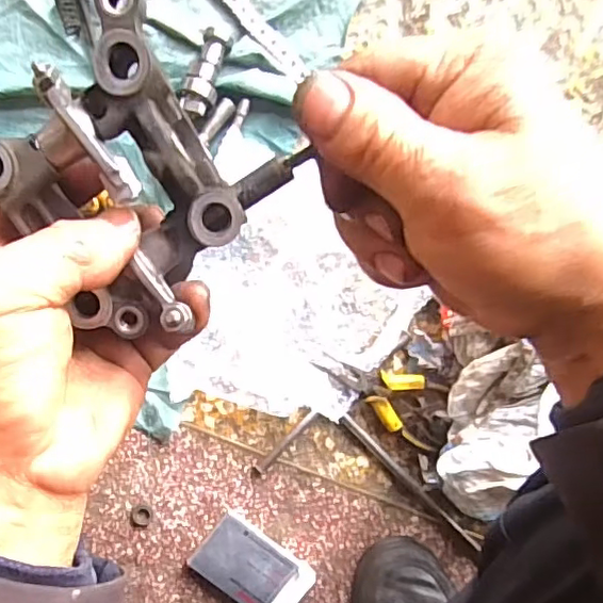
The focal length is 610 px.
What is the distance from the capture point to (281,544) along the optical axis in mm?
576

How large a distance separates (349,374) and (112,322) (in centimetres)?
38.6

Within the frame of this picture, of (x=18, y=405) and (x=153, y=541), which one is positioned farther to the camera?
(x=153, y=541)

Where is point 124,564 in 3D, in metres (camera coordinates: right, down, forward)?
(-0.174, 0.260, 0.544)

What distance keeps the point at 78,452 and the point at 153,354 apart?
51 mm

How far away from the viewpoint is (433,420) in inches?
22.75

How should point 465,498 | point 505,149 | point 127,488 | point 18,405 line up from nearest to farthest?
point 18,405
point 505,149
point 465,498
point 127,488

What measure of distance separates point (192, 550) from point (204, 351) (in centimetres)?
19.9

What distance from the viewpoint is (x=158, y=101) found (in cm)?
19.8

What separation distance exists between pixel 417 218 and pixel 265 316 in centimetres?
38.1

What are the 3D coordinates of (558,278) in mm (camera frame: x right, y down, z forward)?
(71, -4, 196)

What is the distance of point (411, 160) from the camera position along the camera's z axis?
0.191 meters

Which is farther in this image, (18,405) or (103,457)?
(103,457)

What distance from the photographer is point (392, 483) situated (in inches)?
23.39

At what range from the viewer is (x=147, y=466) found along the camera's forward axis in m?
0.556

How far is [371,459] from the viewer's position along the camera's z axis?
0.592 metres

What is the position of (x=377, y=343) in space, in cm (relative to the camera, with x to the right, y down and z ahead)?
(6.6, 4.5, 58.9)

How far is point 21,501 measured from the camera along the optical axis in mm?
178

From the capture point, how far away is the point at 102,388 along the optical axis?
20.6 centimetres

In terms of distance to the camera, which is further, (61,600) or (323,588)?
(323,588)

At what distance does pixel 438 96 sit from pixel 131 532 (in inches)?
19.38

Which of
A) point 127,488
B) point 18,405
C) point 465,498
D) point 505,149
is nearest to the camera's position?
point 18,405

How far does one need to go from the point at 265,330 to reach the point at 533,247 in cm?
39.2
